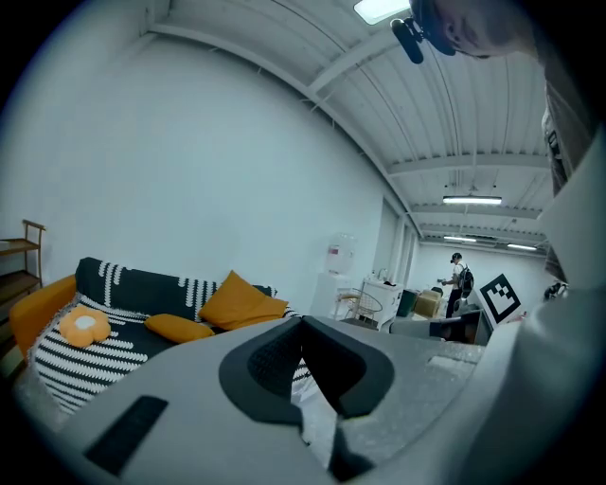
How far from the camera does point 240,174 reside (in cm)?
104.2

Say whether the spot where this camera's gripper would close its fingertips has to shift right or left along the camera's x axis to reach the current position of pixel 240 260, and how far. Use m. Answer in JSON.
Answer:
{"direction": "left", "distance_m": 0.512}

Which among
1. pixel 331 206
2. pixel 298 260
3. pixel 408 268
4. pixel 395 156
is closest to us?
pixel 298 260

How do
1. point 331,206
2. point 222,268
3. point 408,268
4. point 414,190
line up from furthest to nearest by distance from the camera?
point 408,268 > point 414,190 > point 331,206 > point 222,268

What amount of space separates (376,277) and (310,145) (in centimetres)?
250.4

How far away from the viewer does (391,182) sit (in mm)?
2571

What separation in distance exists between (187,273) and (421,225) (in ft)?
21.714

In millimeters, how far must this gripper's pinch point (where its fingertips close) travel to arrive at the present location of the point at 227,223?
1107

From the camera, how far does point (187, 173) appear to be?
80.1 cm

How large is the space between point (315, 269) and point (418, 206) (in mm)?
3910

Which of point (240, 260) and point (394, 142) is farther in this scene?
point (394, 142)

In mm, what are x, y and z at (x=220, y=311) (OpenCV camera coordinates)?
(-539, 433, 810)

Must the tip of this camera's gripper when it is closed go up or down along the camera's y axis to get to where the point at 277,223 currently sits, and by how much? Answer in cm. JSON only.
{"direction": "up", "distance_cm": 24.9}

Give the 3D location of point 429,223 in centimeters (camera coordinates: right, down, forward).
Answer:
(463.8, -79.3, 426.9)

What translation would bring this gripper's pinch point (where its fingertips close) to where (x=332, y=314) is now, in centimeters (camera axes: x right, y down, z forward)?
(30.7, 68.9, 132.1)

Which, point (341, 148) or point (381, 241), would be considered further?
point (381, 241)

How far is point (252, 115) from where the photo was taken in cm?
101.0

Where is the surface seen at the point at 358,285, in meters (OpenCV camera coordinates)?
(0.924, 0.690, 2.279)

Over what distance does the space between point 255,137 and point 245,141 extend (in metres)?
0.104

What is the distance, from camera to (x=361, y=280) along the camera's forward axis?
2324mm

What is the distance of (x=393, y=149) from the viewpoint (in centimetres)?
192.5

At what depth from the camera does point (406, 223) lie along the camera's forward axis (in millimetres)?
4015

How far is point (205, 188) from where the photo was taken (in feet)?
2.938

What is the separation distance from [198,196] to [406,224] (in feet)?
17.602

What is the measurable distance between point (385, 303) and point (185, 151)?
298.3 cm

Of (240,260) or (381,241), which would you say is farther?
(381,241)

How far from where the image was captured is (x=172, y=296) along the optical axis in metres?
0.722
